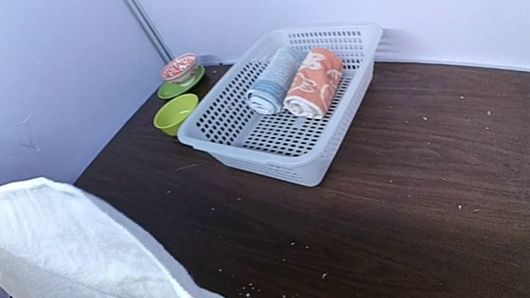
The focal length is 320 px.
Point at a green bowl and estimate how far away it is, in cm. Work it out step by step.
Position in the image: (175, 106)
Opposite edges: (162, 130), (187, 93)
Size in pixels = √((187 − 162)² + (130 − 93)²) = 45 px
True size ≈ 10.4 cm
Distance from the camera = focal length × true size / size in pixels = 320 × 10.4 / 45 = 74.0 cm
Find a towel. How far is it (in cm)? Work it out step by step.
Position in the image: (312, 92)
Opposite edges: (295, 74), (334, 93)
Size in pixels = √((334 − 295)² + (93 − 74)²) = 43 px
True size ≈ 7.6 cm
Distance from the camera = focal length × true size / size in pixels = 320 × 7.6 / 43 = 56.6 cm
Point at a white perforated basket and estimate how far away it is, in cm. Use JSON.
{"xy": [285, 147], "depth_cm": 53.9}
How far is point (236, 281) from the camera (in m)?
0.411
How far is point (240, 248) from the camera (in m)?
0.447
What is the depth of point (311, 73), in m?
0.546
